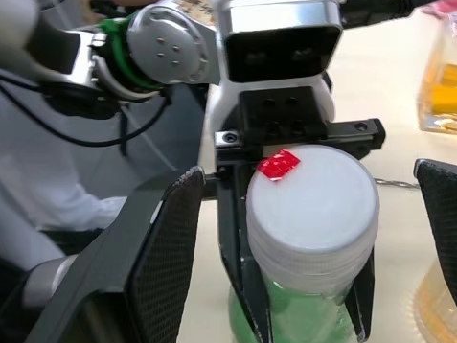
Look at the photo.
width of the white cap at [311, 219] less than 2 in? yes
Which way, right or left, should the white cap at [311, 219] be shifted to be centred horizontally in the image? left
